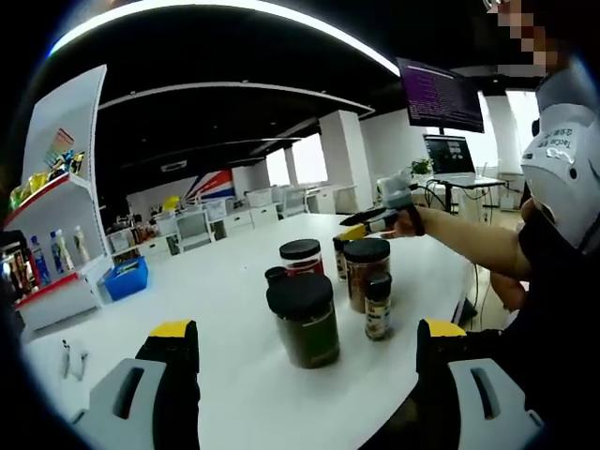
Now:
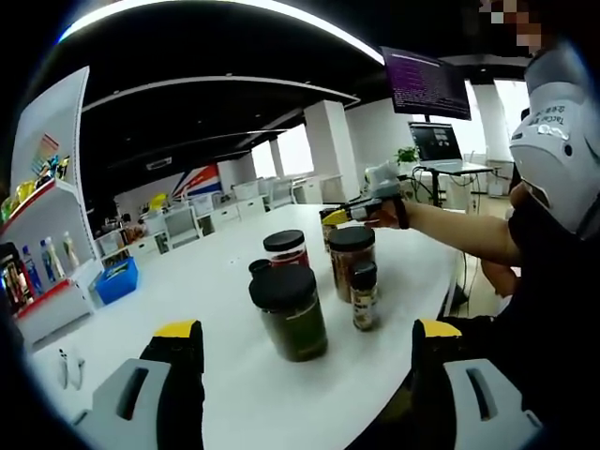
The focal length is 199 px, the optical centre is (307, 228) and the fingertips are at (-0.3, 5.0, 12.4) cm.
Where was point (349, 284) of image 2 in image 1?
[363, 294]
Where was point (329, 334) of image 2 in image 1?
[341, 342]
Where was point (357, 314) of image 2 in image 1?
[370, 324]
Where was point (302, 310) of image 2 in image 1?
[318, 318]
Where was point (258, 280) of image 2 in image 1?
[274, 287]
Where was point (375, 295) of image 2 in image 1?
[389, 306]
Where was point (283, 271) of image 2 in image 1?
[299, 279]
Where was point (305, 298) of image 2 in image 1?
[321, 307]
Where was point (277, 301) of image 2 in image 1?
[294, 308]
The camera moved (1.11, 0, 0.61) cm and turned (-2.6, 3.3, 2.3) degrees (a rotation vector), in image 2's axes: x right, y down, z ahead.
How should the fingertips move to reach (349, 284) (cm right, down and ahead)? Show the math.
Match in image 1: (363, 294)
Lens distortion: small
Corrected for the turn = (363, 294) rotated by (2.6, -3.3, -2.3) degrees = (352, 281)
Parallax in x = 352 − 349 = 3 px, too small to triangulate
Estimated depth ≈ 33.0 cm
Right of the camera ≈ 7.3 cm
Down from the camera ≈ 9.8 cm
Offset = (right, down, depth) − fingertips = (7.3, 9.8, 33.0) − (-0.3, 5.0, 12.4) = (7.6, 4.8, 20.6) cm
Between the fingers? no
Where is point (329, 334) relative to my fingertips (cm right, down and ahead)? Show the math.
Match in image 1: (341, 342)
Lens distortion: too large to triangulate
Estimated depth ≈ 28.0 cm
Right of the camera ≈ 3.5 cm
Down from the camera ≈ 16.7 cm
Offset = (right, down, depth) − fingertips = (3.5, 16.7, 28.0) − (-0.3, 5.0, 12.4) = (3.8, 11.7, 15.6) cm
Between the fingers? no
